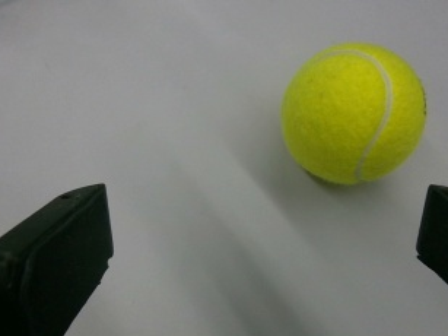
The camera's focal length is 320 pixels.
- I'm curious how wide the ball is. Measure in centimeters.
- About 6.1 centimetres.
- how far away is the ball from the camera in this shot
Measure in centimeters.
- Its depth is about 12.5 centimetres.
